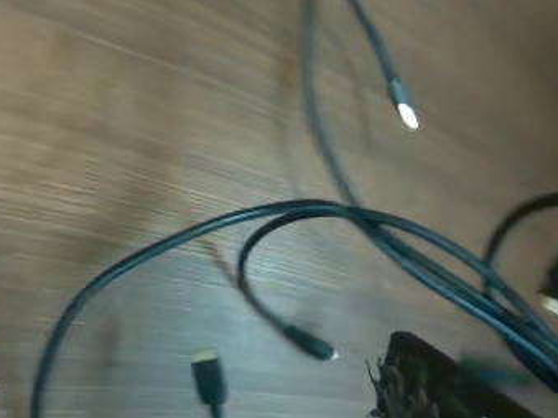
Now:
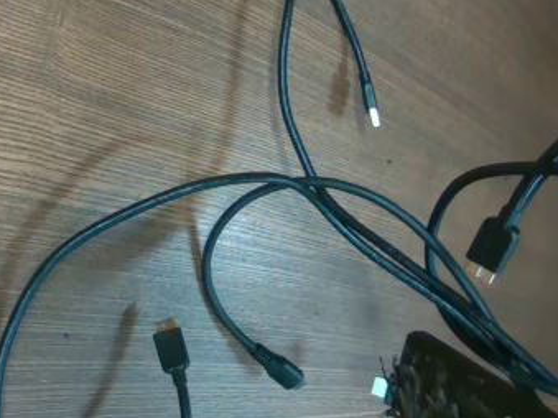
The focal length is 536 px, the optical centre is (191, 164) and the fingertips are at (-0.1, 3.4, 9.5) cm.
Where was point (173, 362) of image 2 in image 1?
[213, 394]
